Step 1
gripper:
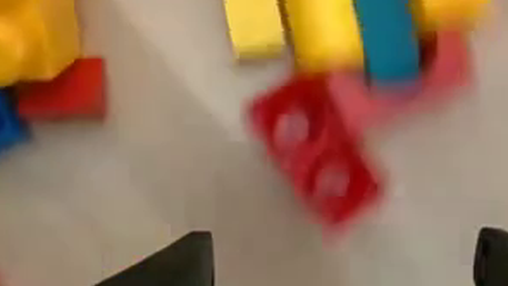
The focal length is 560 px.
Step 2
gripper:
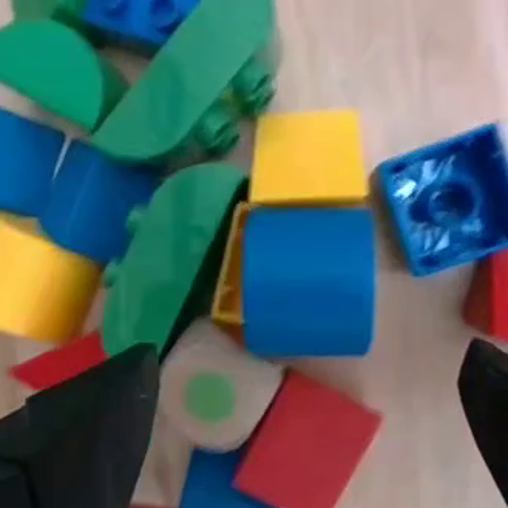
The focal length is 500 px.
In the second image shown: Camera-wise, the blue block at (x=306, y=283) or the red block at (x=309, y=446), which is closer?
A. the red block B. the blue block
B
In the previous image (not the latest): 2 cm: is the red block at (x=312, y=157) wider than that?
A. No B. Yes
B
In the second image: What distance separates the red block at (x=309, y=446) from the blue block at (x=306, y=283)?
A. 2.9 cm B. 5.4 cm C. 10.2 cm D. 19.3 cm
B
